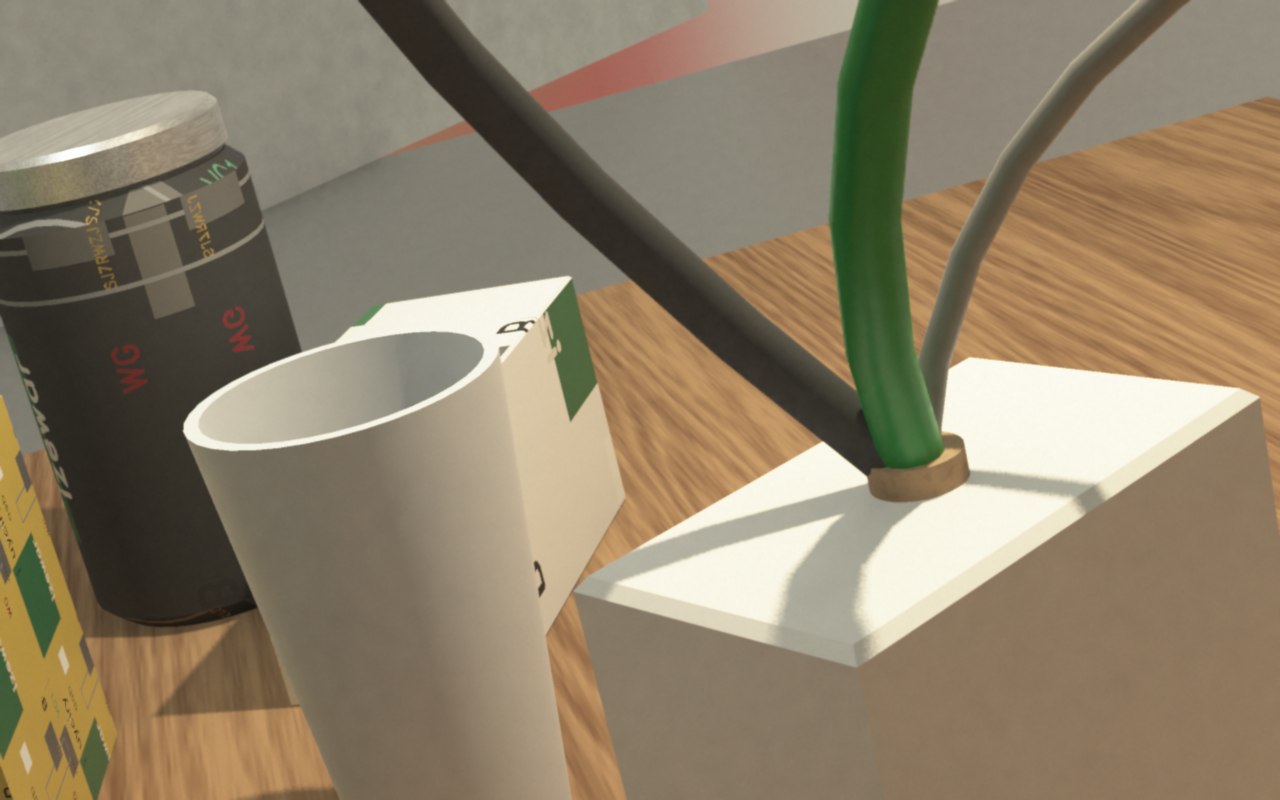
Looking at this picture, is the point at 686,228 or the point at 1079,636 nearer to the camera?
the point at 1079,636

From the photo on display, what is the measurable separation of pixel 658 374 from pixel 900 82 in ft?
1.552

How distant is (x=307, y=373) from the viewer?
1.547ft

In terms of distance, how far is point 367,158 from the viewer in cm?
503.2

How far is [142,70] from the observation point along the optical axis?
4541 mm

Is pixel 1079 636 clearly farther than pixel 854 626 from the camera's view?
Yes

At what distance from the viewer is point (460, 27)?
298mm

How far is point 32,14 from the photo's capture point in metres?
4.333

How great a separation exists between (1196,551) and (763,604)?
0.074 meters

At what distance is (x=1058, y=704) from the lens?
312mm

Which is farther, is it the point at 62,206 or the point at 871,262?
the point at 62,206

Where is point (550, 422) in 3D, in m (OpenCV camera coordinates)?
(-0.025, 0.006, 0.594)

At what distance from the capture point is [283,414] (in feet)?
1.540

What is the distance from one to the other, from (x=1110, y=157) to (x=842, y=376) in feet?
0.773

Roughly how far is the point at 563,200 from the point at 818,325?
0.461m

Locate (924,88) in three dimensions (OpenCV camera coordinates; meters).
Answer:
(0.585, -0.640, 4.451)

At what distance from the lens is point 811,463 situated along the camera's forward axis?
34.9 cm

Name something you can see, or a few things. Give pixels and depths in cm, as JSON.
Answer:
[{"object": "jar", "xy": [138, 334], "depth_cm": 59.9}]
